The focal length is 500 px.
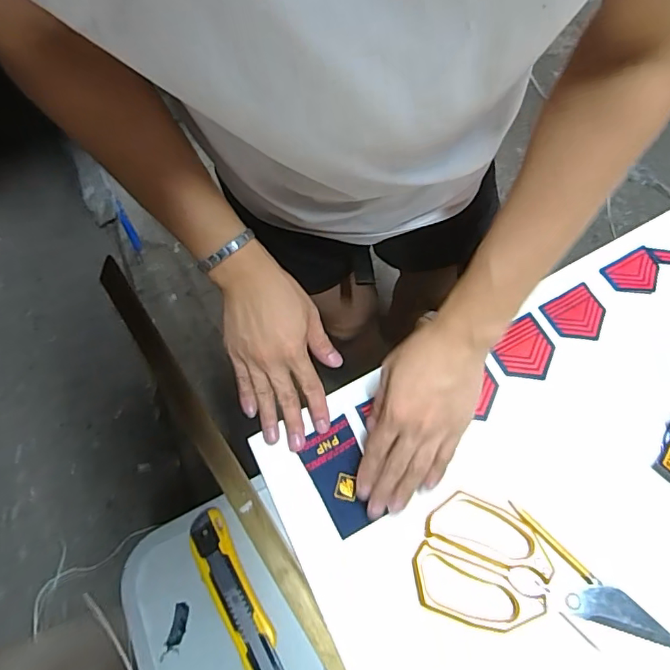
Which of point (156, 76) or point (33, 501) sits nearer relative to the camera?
point (156, 76)

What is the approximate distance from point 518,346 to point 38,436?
1253 mm

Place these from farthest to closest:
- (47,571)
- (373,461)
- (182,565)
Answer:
(47,571) > (182,565) > (373,461)

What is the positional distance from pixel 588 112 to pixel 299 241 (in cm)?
34.4

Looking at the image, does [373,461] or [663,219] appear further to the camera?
[663,219]

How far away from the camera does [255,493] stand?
50.4 cm

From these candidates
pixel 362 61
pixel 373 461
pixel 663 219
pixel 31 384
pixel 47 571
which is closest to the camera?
pixel 362 61

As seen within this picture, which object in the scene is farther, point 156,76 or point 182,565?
point 182,565

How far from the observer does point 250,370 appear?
0.495 metres

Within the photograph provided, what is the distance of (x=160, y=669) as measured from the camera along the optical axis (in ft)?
1.515

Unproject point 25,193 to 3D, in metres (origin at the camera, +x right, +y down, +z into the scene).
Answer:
(-0.889, -0.419, 1.513)

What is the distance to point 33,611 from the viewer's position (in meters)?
1.173

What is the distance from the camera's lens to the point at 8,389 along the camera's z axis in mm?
1391

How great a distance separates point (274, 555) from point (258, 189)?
33.3 cm

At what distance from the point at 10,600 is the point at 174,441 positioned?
1.431 feet

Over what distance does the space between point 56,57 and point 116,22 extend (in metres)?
0.155

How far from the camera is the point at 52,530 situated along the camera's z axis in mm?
1251

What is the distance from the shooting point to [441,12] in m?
0.223

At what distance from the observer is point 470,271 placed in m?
0.378

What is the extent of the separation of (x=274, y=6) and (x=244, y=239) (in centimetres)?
24.9

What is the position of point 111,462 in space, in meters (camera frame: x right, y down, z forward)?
(-0.530, 0.299, 1.295)

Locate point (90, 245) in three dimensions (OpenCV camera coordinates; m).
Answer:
(-0.721, -0.276, 1.551)

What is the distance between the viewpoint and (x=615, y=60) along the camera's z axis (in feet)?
0.916
